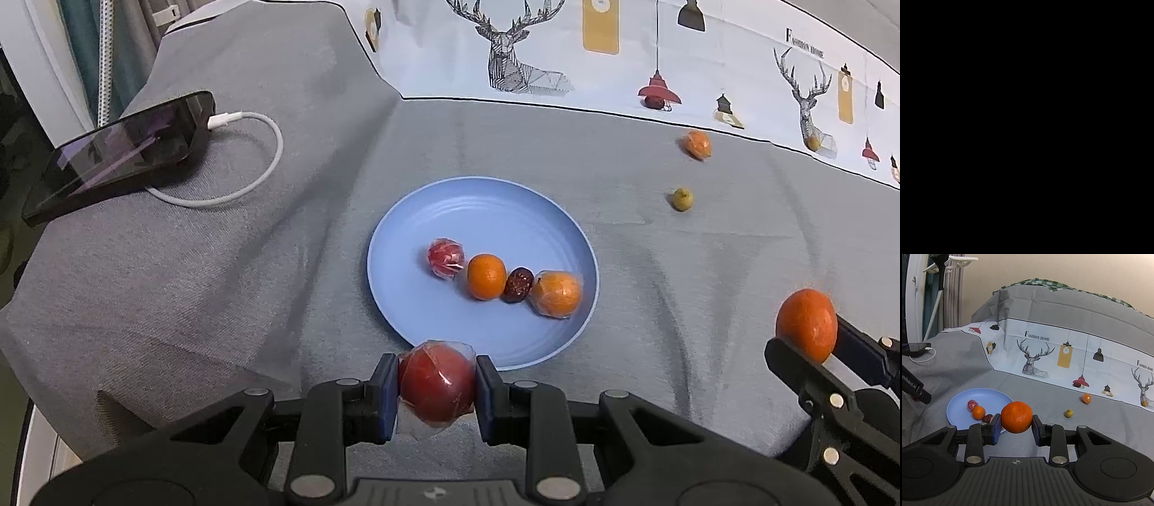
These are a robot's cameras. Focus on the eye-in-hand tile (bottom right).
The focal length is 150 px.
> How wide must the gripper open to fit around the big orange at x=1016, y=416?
approx. 1.2 in
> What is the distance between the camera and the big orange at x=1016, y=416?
approx. 5.1 in
